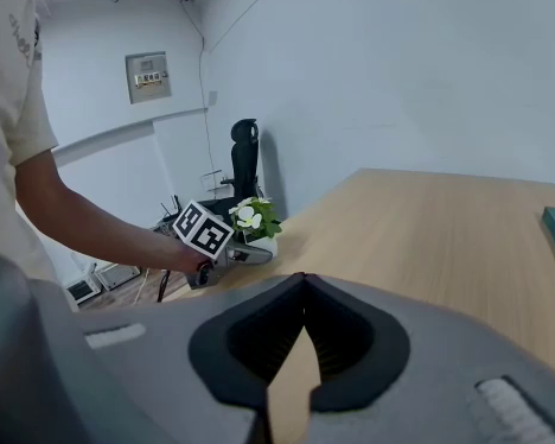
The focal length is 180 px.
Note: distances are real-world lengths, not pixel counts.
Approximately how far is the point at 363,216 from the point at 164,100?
217.3 cm

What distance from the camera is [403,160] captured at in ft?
2.348

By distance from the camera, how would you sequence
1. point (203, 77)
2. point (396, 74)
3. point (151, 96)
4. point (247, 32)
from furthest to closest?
point (203, 77) > point (151, 96) > point (247, 32) > point (396, 74)

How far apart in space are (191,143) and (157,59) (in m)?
1.005

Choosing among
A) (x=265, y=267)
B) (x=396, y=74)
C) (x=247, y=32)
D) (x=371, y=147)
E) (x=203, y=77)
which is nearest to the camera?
(x=265, y=267)

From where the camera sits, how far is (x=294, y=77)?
91.3cm

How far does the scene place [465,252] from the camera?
0.841ft

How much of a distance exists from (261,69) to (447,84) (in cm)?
121.7

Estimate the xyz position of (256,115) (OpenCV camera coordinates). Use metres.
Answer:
(-0.193, -0.864, 1.332)

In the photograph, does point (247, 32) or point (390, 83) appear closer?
point (390, 83)

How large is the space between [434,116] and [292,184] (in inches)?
42.32

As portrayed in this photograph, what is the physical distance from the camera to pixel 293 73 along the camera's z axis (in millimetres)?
900

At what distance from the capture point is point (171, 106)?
62.00 inches

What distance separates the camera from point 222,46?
122.8 centimetres

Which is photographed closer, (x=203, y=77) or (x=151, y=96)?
(x=151, y=96)

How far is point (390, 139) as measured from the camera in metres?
0.712

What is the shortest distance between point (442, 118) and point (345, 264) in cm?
75.7

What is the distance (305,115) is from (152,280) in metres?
2.007

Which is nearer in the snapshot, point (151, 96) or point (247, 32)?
point (247, 32)

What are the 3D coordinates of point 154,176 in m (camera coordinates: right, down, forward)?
(-1.371, -0.453, 1.801)

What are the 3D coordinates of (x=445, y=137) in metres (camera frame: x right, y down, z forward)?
(0.713, -0.339, 0.515)

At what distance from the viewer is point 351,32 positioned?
0.536 metres

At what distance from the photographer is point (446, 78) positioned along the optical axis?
1.263 feet
